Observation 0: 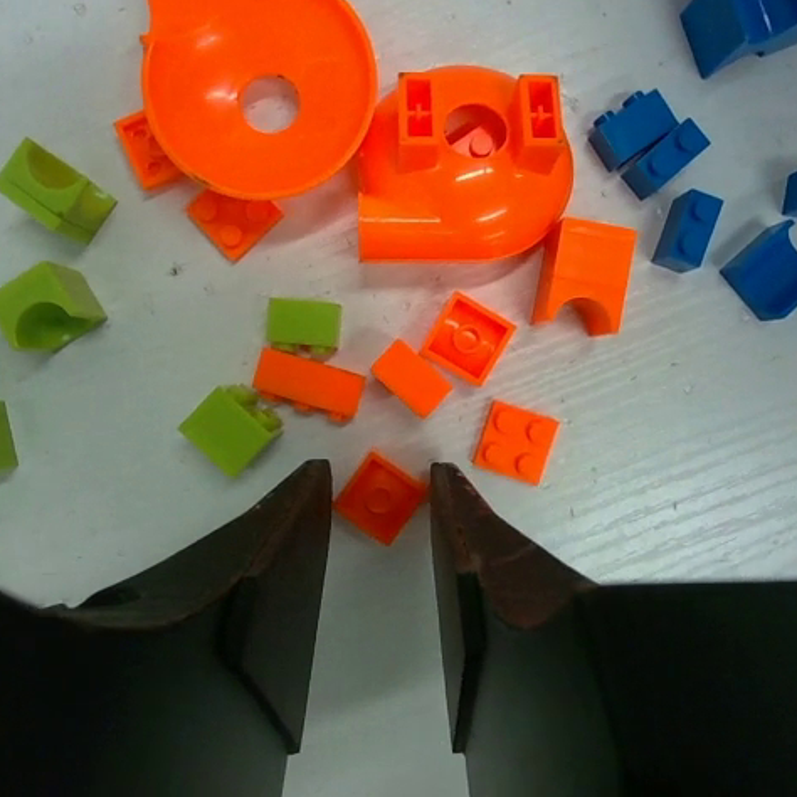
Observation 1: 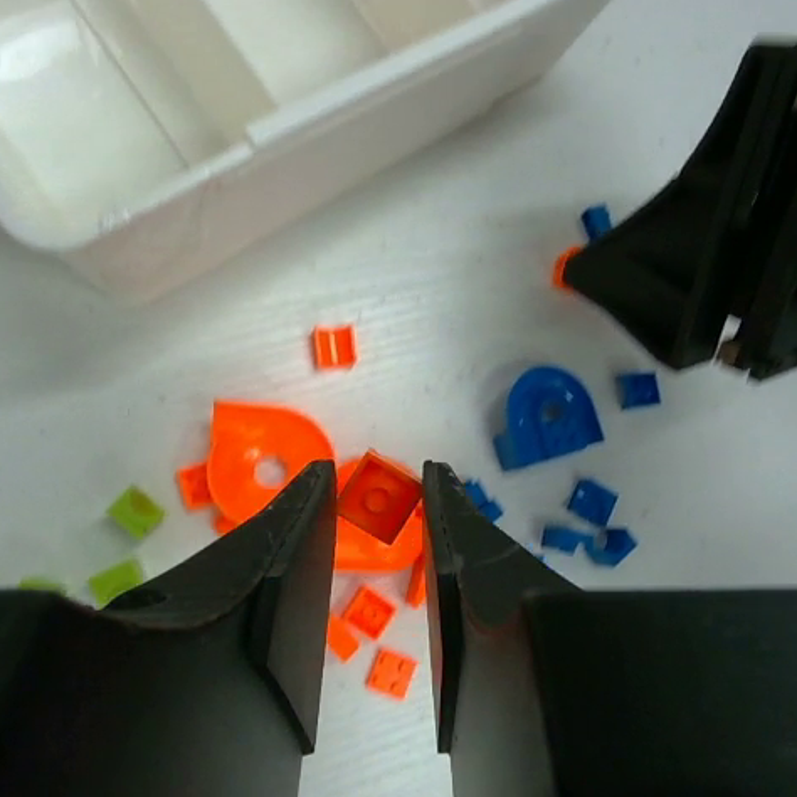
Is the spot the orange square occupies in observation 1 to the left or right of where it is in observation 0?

Left

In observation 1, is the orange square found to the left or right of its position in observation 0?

Left

